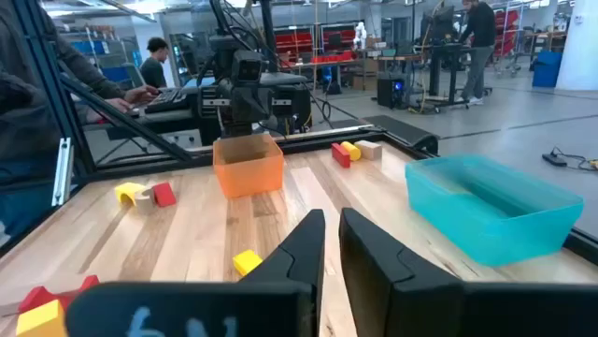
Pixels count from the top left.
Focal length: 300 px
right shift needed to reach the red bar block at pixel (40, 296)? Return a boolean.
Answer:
false
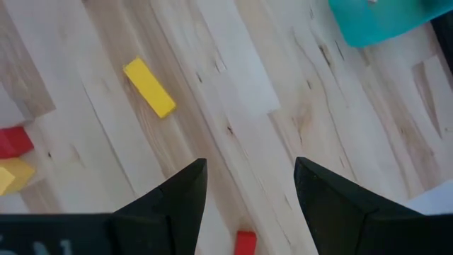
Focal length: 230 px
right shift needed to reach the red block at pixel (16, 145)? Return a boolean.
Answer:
false
